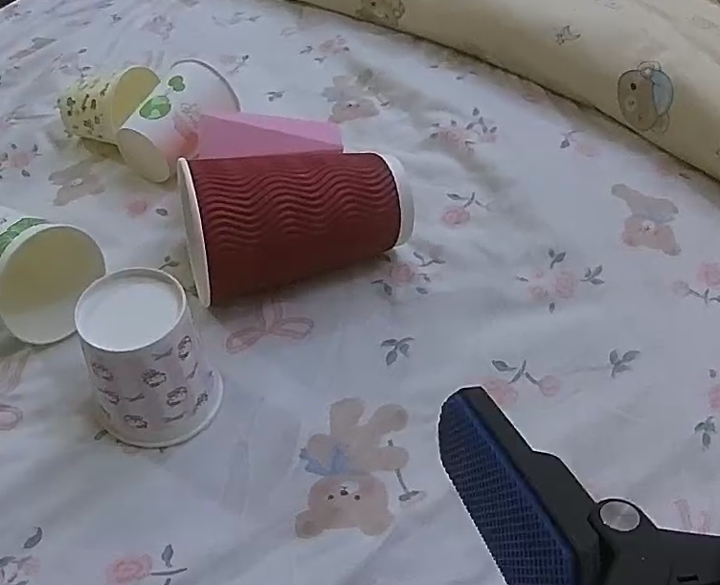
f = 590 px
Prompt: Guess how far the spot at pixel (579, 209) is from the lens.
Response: 38.8cm

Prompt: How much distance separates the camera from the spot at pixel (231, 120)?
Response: 36.7cm

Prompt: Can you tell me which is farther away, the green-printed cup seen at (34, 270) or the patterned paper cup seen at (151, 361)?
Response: the green-printed cup

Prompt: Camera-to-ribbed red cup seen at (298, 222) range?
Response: 31.7cm

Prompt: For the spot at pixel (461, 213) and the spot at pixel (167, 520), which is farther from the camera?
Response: the spot at pixel (461, 213)

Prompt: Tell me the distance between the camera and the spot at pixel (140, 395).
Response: 25.7cm

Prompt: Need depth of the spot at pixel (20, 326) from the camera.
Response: 29.1cm

